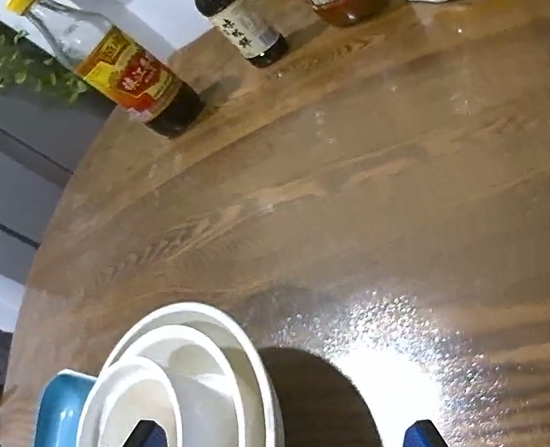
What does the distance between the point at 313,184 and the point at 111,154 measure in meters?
0.402

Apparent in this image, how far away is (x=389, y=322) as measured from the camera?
19.1 cm

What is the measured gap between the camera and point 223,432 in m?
0.150

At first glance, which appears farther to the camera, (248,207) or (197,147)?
(197,147)

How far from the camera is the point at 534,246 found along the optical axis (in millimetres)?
166

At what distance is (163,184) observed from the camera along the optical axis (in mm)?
406

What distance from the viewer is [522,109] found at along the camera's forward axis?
0.207 metres

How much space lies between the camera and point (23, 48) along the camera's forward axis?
1145mm

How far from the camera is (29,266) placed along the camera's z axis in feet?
5.239

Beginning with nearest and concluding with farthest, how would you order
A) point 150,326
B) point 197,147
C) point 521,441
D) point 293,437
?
point 521,441 → point 293,437 → point 150,326 → point 197,147

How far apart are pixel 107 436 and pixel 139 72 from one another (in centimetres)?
33.6

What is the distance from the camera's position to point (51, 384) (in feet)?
0.967

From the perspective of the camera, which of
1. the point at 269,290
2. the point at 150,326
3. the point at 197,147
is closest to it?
the point at 150,326

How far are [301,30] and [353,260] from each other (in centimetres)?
30.0

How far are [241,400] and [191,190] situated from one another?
248 millimetres

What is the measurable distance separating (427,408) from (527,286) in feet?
0.237

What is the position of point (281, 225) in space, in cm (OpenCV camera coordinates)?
(0.4, 0.1, 27.2)

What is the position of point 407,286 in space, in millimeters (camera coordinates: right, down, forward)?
(66, 30, 195)

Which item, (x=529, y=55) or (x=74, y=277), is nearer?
(x=529, y=55)

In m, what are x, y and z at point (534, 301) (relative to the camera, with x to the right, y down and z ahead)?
(0.114, 0.029, 0.153)

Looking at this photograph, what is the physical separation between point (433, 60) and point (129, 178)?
0.356 metres

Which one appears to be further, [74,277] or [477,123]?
[74,277]

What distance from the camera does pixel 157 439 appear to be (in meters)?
0.103
